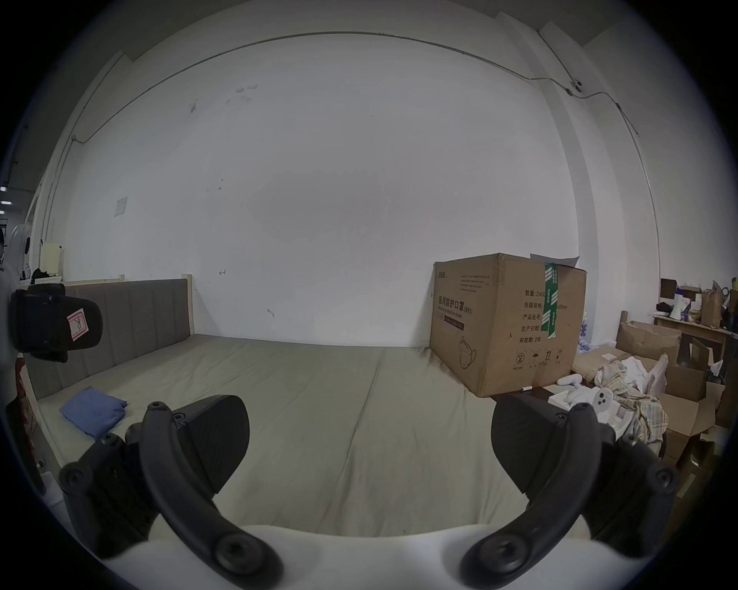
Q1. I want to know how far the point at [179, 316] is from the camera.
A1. 97.3 cm.

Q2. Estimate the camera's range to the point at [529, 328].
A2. 63.2 cm.

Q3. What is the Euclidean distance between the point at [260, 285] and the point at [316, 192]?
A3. 62.1 cm.

